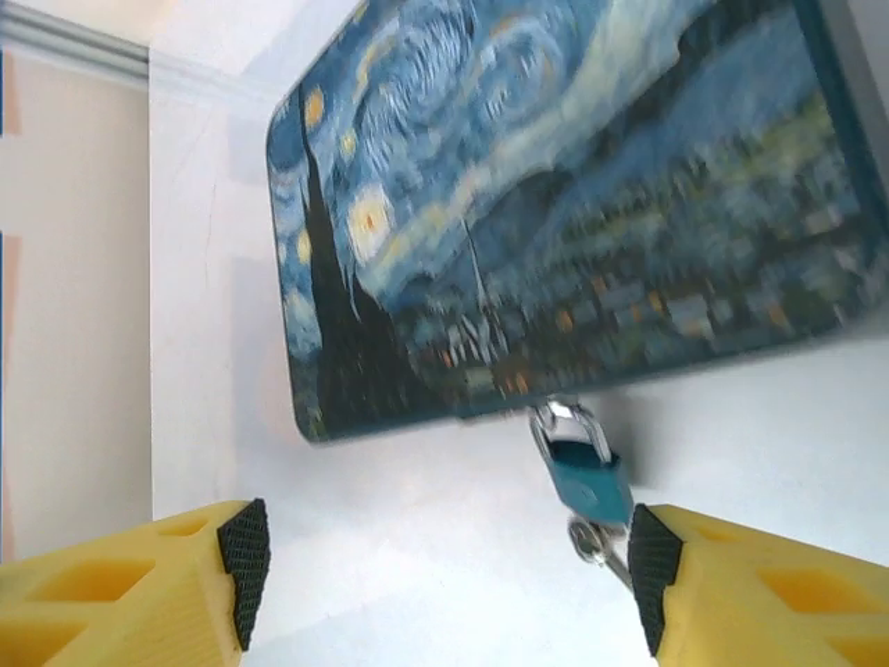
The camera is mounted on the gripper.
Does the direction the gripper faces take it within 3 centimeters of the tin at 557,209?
No.
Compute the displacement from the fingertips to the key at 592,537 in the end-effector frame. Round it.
5 centimeters right / 7 centimeters down / 7 centimeters forward.
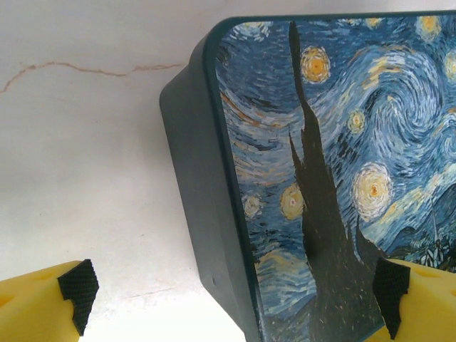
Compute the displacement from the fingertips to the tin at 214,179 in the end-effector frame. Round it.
1 centimeter left / 3 centimeters up / 1 centimeter forward.
